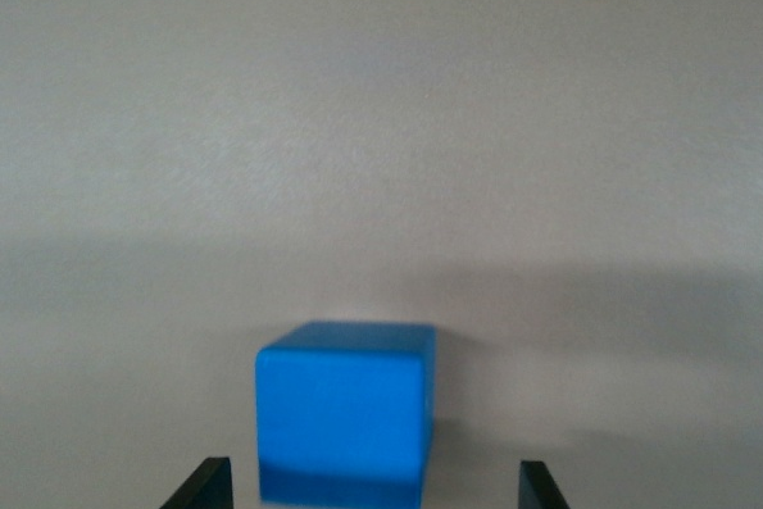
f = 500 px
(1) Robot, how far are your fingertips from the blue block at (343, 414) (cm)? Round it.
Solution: The distance from the fingertips to the blue block at (343, 414) is 4 centimeters.
